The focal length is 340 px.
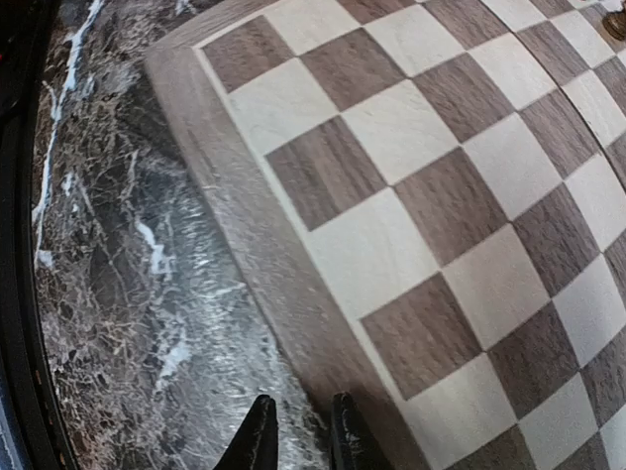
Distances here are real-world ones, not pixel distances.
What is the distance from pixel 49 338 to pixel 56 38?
0.686ft

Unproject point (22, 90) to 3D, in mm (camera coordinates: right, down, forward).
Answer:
(-195, -98, 155)

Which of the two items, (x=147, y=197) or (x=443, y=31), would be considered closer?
(x=443, y=31)

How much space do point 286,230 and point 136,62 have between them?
0.14 m

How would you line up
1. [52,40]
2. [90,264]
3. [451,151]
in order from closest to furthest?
[451,151], [90,264], [52,40]

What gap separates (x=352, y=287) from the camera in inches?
3.98

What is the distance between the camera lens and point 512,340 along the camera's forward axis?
9.3cm

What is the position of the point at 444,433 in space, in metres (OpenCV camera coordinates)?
(0.042, 0.063, 0.091)

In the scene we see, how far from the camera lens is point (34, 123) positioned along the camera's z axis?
15.7 centimetres

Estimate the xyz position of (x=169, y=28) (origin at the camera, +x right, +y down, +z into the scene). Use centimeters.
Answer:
(-8.0, -11.8, 15.7)

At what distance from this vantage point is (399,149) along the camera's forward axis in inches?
4.19

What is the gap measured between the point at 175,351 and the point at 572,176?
170 mm

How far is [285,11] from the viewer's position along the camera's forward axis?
4.75 inches

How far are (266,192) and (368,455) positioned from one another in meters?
0.08

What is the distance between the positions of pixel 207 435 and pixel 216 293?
2.42 inches

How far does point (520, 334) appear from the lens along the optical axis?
0.09 metres

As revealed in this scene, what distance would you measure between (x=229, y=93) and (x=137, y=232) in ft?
0.24

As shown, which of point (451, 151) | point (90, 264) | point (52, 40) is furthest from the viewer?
point (52, 40)

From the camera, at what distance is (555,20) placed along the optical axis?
110mm

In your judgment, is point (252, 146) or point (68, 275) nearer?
point (252, 146)

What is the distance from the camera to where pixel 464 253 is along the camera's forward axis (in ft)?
0.33

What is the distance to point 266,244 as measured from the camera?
10.5 cm

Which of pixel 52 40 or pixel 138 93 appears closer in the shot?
pixel 138 93
